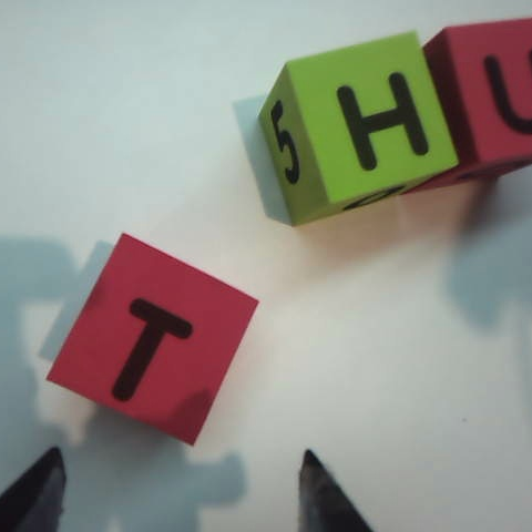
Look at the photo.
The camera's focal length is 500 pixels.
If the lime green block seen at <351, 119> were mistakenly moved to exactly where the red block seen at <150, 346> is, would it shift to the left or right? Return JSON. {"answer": "left"}
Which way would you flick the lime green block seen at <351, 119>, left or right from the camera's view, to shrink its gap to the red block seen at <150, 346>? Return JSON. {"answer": "left"}
